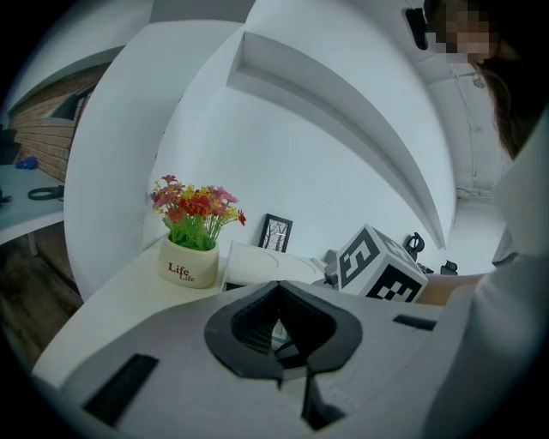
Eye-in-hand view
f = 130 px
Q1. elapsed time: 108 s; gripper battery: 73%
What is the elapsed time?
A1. The elapsed time is 108 seconds.

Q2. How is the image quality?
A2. Fisheye-distorted and slightly soft, with dark corners.

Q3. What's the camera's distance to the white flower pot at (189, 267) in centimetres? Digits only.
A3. 19.6

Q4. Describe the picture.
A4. A wide-angle gripper view shows a pot of colorful flowers, a small dark-framed picture and a cube with black-and-white markers near a white wall, with a person at the right.

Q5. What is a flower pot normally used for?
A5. It is used to hold plants or flowers.

